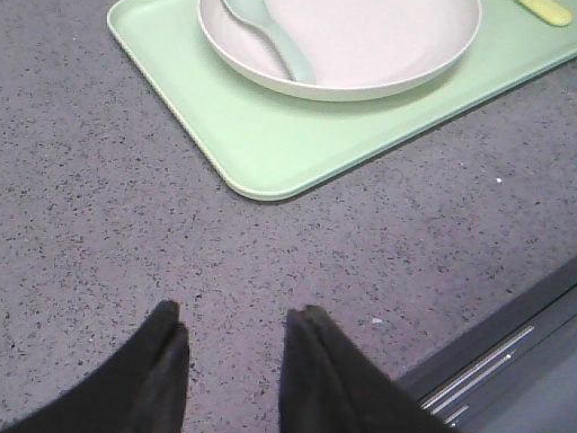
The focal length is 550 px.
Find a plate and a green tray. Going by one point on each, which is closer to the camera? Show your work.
Plate: pixel (378, 32), depth: about 45.8 cm
Green tray: pixel (273, 144), depth: about 38.7 cm
Depths: 38.7 < 45.8
Answer: green tray
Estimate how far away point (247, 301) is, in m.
0.32
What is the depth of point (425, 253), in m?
0.33
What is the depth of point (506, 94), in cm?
41.4
